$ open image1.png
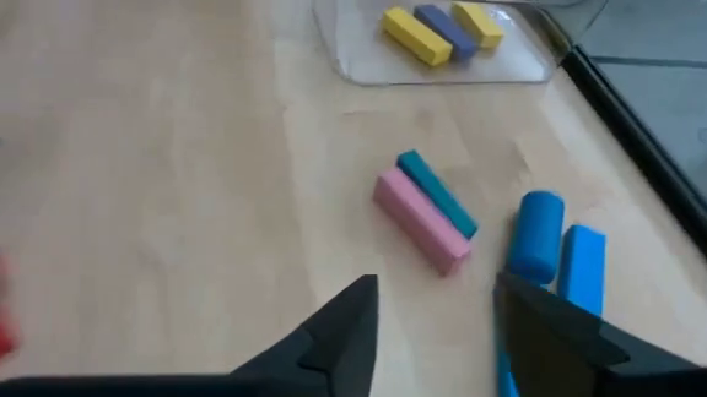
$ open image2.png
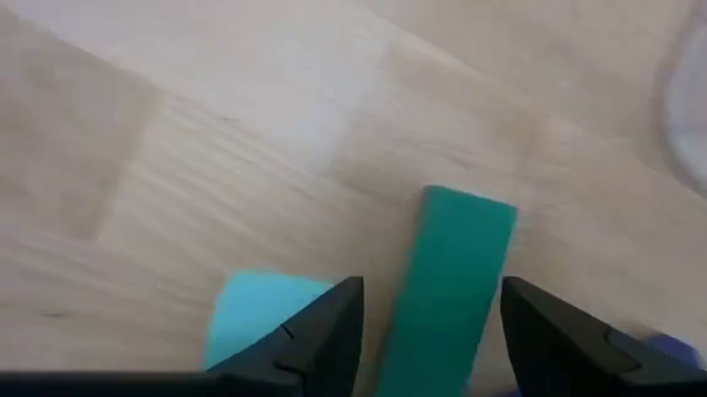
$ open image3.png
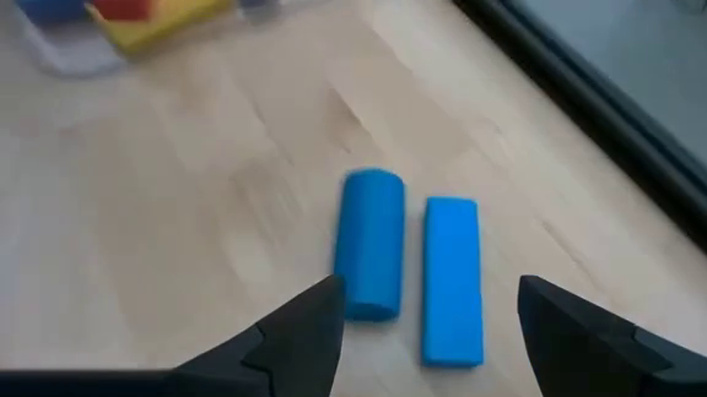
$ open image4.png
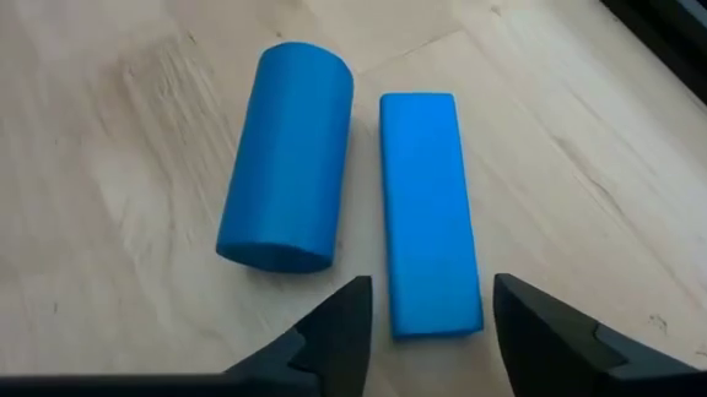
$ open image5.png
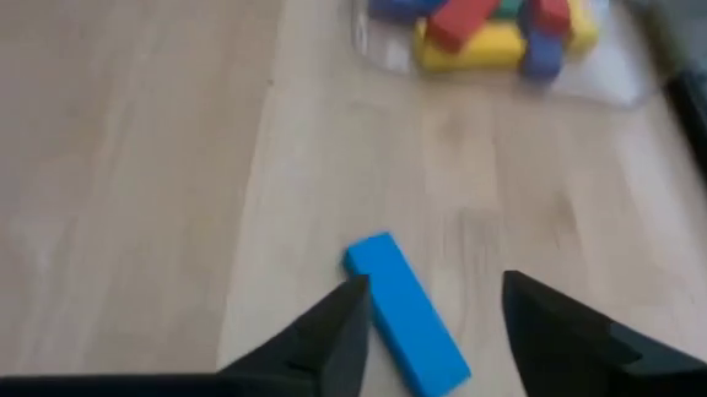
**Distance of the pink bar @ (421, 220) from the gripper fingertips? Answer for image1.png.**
The Euclidean distance from the gripper fingertips to the pink bar @ (421, 220) is 13.7 centimeters.

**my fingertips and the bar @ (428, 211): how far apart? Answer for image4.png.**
From the fingertips, the distance to the bar @ (428, 211) comes to 2.2 centimeters.

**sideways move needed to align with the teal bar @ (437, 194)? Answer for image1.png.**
For the fingers to line up with the teal bar @ (437, 194), the hand should shift 1.5 centimeters right.

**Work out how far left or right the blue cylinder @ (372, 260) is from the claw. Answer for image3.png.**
Measured left/right from the fingertips, the blue cylinder @ (372, 260) sits 2.0 centimeters left.

